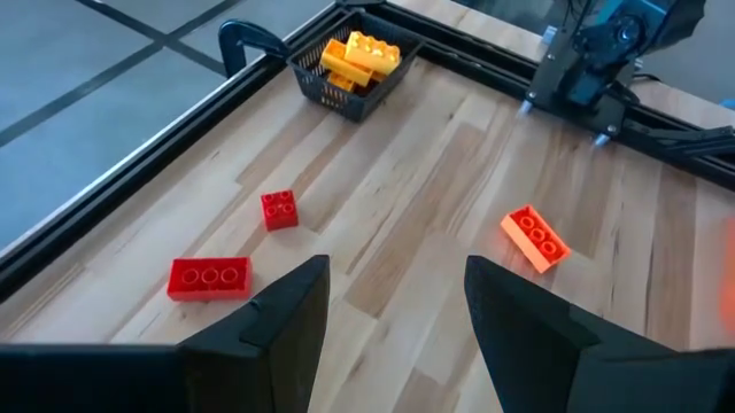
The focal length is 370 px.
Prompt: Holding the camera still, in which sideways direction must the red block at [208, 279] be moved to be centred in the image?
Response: right

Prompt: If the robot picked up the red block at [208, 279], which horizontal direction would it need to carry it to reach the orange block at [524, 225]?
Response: right

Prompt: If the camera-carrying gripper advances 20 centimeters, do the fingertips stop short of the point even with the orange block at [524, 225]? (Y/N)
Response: Y

